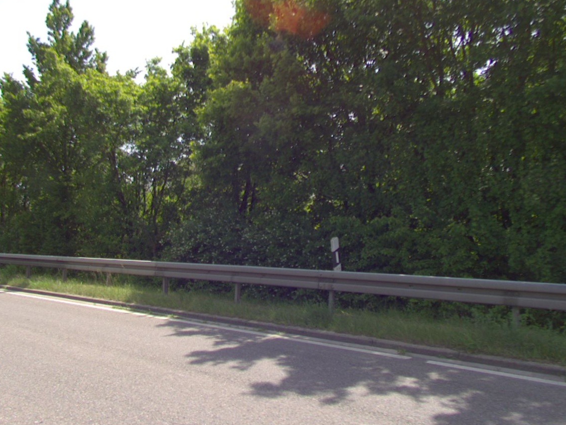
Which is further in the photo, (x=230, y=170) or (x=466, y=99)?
(x=230, y=170)

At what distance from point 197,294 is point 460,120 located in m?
7.27

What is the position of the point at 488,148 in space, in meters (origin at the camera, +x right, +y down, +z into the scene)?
(3.56, -1.08, 9.31)

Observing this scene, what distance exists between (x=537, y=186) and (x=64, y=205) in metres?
15.4

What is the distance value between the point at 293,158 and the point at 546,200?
5.27 m

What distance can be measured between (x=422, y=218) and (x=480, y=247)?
1138 millimetres

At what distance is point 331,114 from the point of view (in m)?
11.1

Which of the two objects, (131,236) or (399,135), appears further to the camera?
(131,236)

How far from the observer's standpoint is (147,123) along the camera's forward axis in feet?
55.3

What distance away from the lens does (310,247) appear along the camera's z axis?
34.8 feet

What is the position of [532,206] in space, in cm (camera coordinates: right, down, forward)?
(410, -10, 889)

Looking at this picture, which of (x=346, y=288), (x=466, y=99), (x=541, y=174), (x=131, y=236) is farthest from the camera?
(x=131, y=236)

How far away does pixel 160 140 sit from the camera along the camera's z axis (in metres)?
14.7

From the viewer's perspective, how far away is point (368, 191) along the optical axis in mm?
10667

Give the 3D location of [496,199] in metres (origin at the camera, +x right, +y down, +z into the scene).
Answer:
(3.97, -0.24, 9.95)

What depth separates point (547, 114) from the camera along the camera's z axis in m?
8.68

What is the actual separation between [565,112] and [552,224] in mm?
1780

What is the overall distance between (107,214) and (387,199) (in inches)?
392

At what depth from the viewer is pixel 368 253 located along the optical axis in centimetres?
965

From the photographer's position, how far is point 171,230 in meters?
15.0

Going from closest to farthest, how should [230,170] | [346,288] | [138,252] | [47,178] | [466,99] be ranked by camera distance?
[346,288], [466,99], [230,170], [138,252], [47,178]

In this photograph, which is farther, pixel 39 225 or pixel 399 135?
pixel 39 225

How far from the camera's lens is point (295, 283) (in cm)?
849
